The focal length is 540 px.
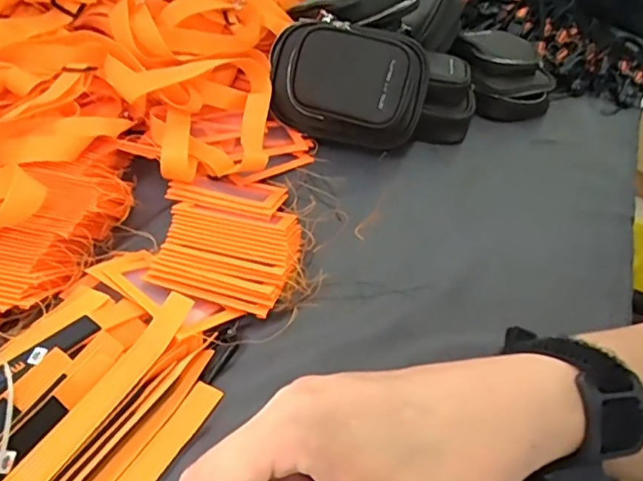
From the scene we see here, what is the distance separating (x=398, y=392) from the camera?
190mm

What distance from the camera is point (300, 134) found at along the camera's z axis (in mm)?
615

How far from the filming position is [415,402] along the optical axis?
0.18 m

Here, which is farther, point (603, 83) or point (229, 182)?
point (603, 83)

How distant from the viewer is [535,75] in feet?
2.42

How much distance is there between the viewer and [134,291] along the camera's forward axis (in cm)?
41.5

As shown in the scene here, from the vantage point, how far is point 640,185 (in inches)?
74.10

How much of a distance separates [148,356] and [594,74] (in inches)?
31.04

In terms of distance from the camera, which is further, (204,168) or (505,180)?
(505,180)

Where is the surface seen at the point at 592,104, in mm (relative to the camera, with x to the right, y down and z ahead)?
(403, -203, 813)

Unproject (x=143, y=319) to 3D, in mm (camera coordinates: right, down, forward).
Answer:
(-133, 59, 404)

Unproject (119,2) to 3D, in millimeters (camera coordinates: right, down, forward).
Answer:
(-214, -252, 577)

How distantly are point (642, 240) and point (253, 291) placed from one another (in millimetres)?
1338

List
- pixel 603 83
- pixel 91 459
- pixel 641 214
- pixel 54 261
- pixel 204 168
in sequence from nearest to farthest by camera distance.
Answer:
pixel 91 459
pixel 54 261
pixel 204 168
pixel 603 83
pixel 641 214

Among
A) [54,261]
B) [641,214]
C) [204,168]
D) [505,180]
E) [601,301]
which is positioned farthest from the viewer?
[641,214]

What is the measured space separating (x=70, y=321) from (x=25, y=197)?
11.9 centimetres

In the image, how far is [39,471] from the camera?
30.9cm

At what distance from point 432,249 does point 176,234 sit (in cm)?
22.9

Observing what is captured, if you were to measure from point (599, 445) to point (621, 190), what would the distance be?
526 millimetres

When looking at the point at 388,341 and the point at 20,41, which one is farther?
the point at 20,41

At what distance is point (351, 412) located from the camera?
0.18 meters

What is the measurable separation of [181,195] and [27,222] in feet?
0.43

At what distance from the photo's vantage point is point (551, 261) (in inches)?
20.50
